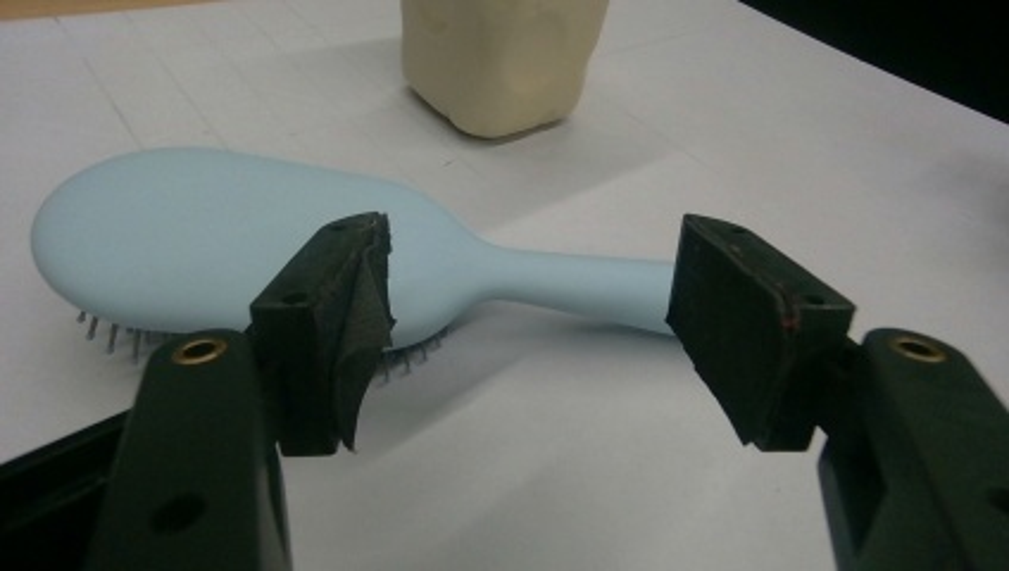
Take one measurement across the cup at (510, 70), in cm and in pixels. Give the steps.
Real size ≈ 9.5 cm
Endpoints: (403, 70), (586, 70)
Size in the image = 586 − 403 = 183 px
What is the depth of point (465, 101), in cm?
24.9
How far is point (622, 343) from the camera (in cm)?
19.6
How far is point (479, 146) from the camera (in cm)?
26.6
